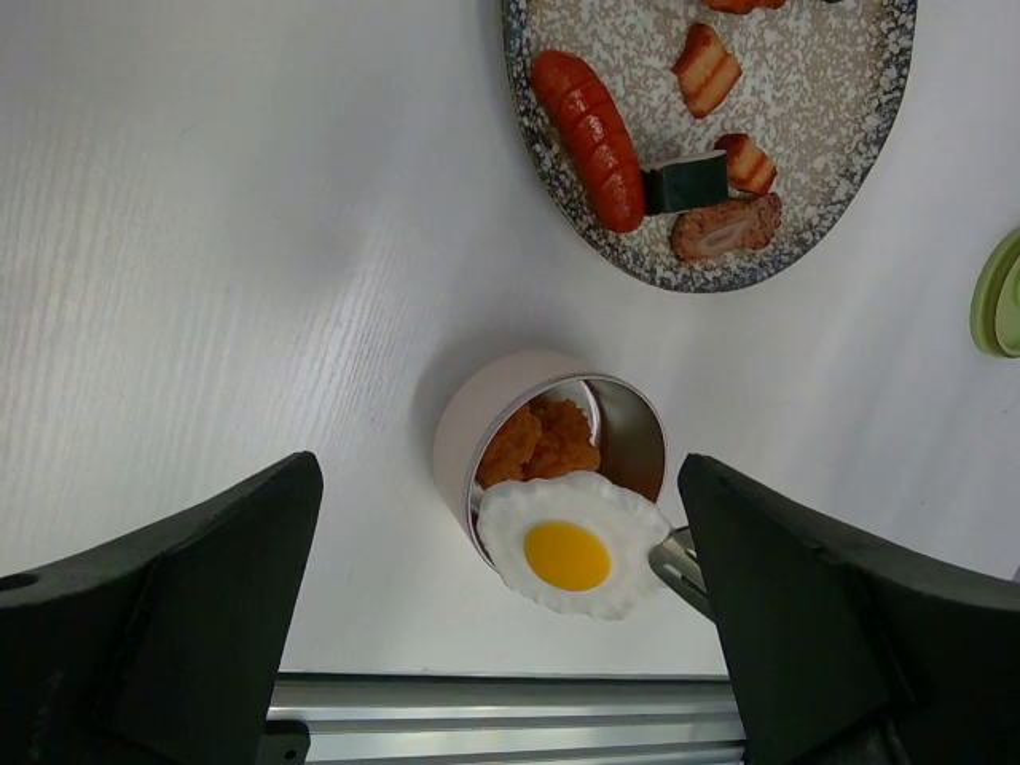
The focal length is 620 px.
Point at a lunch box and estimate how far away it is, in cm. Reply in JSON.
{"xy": [466, 419], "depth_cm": 30.8}
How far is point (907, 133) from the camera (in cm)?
42.2
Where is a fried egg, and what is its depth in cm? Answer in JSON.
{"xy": [571, 552], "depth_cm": 27.1}
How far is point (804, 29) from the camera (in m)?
0.35
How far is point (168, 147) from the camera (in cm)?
25.3
